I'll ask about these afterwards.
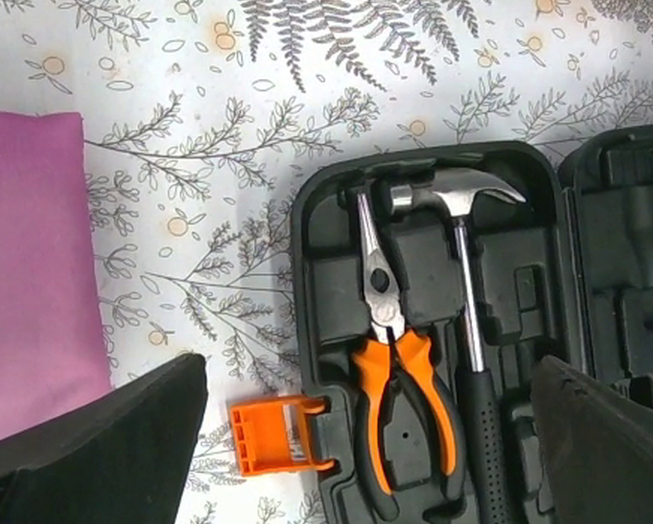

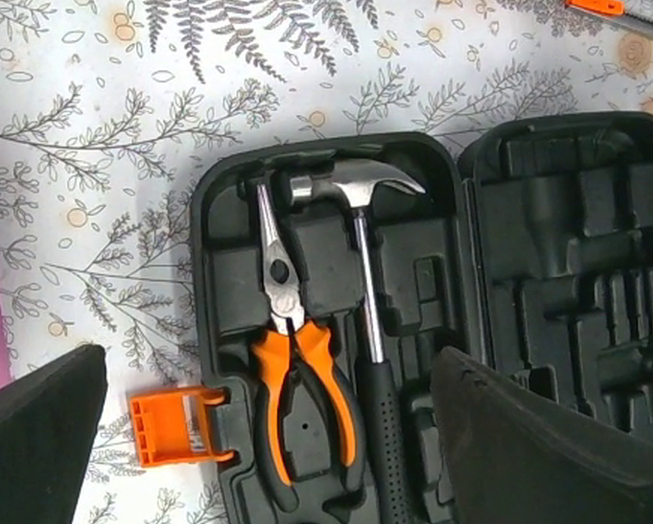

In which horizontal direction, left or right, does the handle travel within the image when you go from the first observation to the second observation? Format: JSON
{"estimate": "left"}
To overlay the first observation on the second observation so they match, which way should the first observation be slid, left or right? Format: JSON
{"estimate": "left"}
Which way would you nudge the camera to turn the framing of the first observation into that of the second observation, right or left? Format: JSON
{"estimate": "right"}
